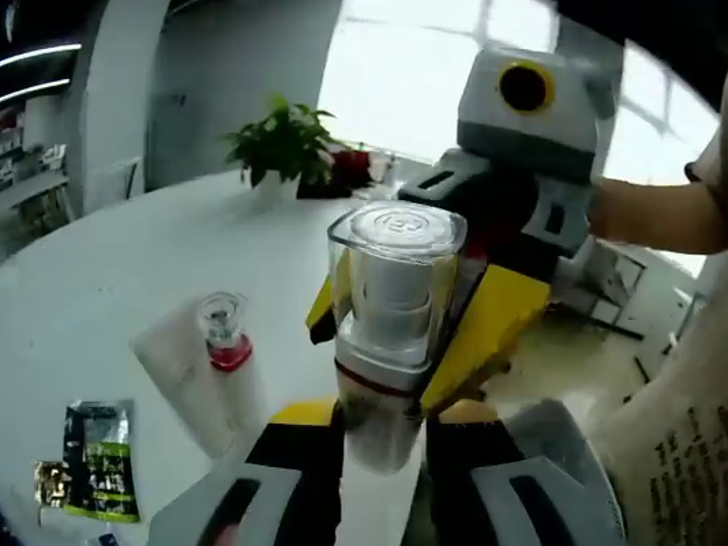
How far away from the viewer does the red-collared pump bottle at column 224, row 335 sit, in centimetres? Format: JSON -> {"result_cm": 19.7}
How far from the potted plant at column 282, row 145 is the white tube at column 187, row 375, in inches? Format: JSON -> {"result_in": 31.5}
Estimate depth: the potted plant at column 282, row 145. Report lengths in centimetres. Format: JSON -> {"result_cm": 80.2}
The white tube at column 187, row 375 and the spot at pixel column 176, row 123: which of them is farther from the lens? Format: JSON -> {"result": "spot at pixel column 176, row 123"}
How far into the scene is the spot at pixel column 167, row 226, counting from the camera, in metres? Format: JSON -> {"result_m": 0.666}
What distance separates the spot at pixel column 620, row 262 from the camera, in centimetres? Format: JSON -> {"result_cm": 154.1}
